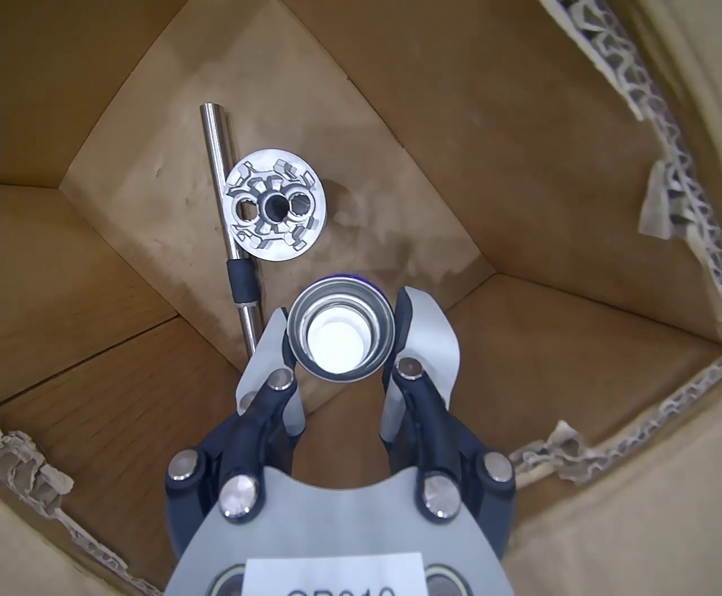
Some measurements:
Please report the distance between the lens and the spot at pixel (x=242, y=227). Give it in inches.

About 6.4in.

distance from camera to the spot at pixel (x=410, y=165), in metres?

About 0.198m.

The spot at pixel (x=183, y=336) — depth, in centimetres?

About 22.2cm.

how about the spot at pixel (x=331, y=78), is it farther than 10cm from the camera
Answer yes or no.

Yes.

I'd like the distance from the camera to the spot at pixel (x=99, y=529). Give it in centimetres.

About 11.2cm.

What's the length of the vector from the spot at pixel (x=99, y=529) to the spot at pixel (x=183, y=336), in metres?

About 0.133m.

